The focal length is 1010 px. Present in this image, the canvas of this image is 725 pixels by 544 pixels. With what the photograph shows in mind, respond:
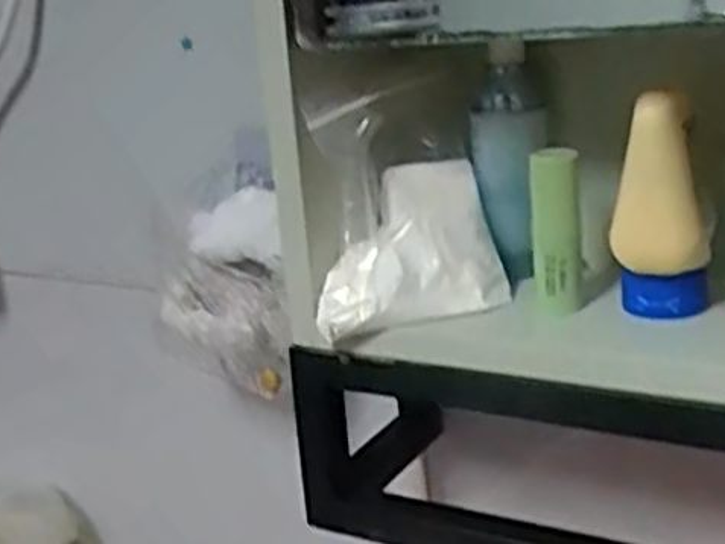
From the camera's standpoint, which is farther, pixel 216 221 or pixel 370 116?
pixel 216 221

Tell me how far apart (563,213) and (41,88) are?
0.455 m

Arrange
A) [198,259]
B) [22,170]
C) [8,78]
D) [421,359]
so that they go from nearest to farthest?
[421,359]
[198,259]
[8,78]
[22,170]

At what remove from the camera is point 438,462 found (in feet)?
2.005

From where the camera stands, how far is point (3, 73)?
0.695 m

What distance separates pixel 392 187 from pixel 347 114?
4.6 centimetres

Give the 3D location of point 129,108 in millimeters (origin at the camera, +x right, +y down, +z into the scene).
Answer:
(-194, -136, 837)

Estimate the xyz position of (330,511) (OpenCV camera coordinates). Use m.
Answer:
(-0.016, 0.121, 0.507)

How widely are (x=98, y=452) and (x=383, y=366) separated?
638 millimetres

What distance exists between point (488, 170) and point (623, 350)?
117 mm

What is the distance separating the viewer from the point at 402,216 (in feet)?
1.572

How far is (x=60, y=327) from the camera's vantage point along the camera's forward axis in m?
0.870

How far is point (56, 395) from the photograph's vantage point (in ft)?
3.088

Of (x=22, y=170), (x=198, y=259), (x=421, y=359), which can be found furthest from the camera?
(x=22, y=170)

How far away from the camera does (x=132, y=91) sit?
826 mm

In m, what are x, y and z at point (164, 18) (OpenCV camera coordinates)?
(-0.160, -0.205, 0.812)

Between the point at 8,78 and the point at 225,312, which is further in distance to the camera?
the point at 8,78

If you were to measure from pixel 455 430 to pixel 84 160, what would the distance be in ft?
1.403

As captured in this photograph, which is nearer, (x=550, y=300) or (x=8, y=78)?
(x=550, y=300)

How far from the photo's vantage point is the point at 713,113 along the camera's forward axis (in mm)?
462

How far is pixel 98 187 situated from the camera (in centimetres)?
89.2

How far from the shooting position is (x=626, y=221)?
42.4 cm

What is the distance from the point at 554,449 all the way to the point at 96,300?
0.435 meters
